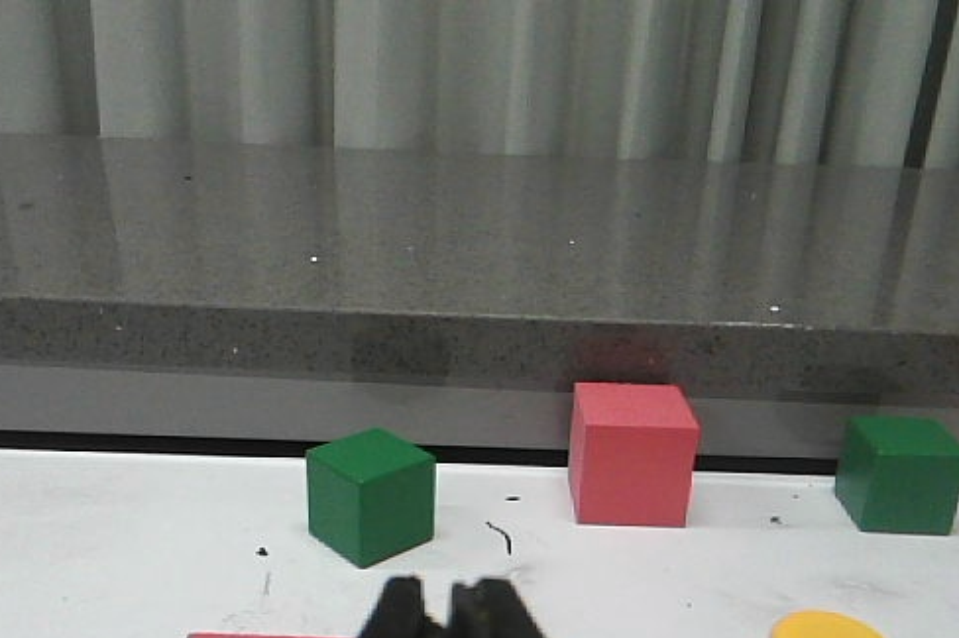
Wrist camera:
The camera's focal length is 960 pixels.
Measured across, the green cube @ (368, 479) comes to 2.5 inches.
Seen from the camera, the red block @ (635, 432) lies at a depth of 19.8 inches.
Measured point to point, the red block @ (635, 432) and the green cube @ (368, 479) are 5.6 inches apart.
